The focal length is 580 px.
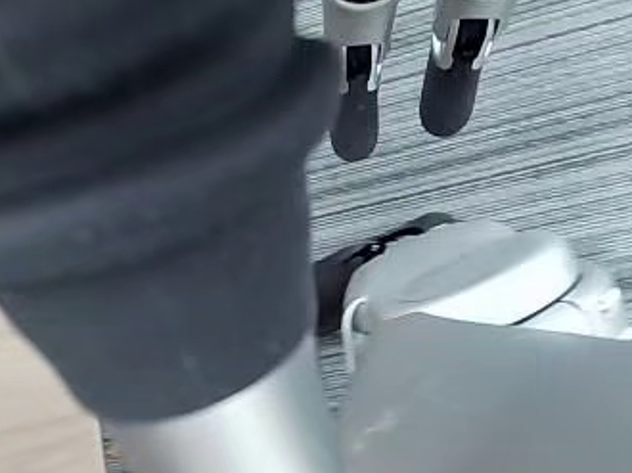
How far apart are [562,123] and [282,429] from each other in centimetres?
57.4

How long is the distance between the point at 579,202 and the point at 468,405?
0.45 meters

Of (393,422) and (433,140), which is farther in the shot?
(433,140)

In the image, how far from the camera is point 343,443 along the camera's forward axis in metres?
0.18

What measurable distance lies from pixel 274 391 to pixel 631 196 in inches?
22.58

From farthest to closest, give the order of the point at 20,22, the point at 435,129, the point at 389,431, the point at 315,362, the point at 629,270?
the point at 629,270
the point at 435,129
the point at 389,431
the point at 315,362
the point at 20,22

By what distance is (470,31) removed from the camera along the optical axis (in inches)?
6.85

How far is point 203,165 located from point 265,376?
0.077 ft

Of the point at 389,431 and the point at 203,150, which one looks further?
the point at 389,431

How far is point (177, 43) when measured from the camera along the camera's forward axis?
0.04 meters

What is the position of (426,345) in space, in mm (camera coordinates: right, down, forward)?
(42, 42, 226)

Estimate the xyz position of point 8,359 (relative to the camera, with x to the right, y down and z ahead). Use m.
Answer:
(-0.242, 0.096, 0.430)

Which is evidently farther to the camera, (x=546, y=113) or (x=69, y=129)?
(x=546, y=113)

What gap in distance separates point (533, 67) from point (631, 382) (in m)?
0.52

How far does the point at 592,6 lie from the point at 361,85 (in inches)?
19.59

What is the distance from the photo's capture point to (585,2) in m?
0.59

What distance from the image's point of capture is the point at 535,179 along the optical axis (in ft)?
1.86

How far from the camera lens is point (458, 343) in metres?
0.20

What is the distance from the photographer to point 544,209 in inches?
22.12

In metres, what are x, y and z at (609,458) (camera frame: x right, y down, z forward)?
(0.053, 0.041, 0.108)

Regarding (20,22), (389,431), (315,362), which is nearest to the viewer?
(20,22)

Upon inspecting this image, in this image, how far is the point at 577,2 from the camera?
59.1 cm

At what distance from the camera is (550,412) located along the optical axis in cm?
13.4
